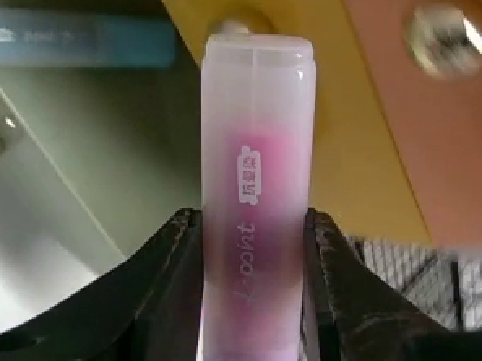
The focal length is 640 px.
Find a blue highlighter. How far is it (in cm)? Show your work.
Position in the image: (8, 38)
Endpoints: (59, 67), (62, 11)
Span in the image = √((62 − 59)² + (67 − 11)²) = 56 px
True span ≈ 2.3 cm
Depth = focal length × true span / span in the image = 640 × 2.3 / 56 = 26.3 cm
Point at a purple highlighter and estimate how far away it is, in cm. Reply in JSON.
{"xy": [258, 78], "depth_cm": 12.7}
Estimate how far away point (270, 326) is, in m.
0.145
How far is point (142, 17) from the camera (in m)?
0.300
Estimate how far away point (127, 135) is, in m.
0.311
